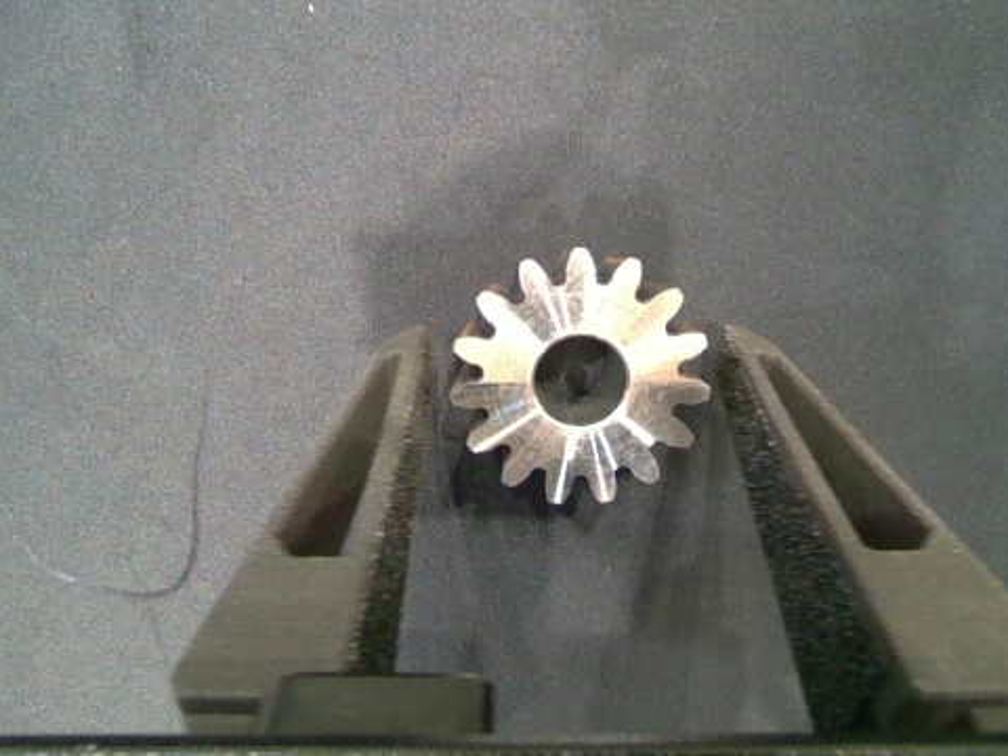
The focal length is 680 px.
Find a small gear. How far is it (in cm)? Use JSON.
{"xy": [580, 385], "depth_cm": 11.9}
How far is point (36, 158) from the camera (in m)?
0.130
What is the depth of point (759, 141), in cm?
12.7
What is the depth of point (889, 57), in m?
0.124
